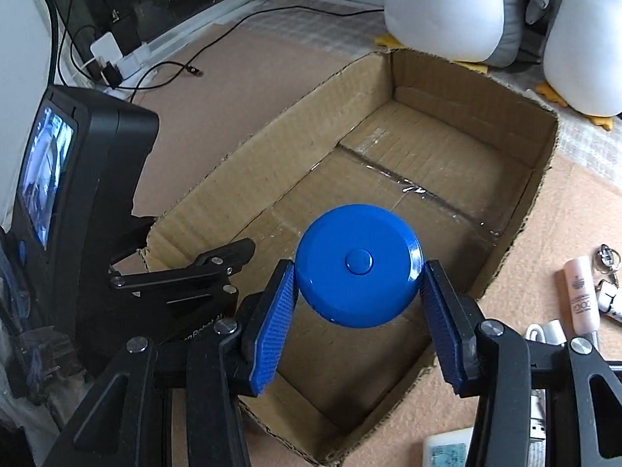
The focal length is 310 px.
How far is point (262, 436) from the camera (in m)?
0.14
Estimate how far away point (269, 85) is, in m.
0.35
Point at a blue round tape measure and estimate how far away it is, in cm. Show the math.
Location: (360, 259)
Opposite edges: (296, 255), (419, 276)
Span in the image = √((419 − 296)² + (276 − 255)²) = 125 px
Physical span ≈ 4.6 cm
Depth = focal length × physical span / span in the image = 310 × 4.6 / 125 = 11.4 cm
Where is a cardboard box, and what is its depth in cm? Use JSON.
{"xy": [410, 134], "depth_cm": 26.8}
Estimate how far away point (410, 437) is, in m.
0.14
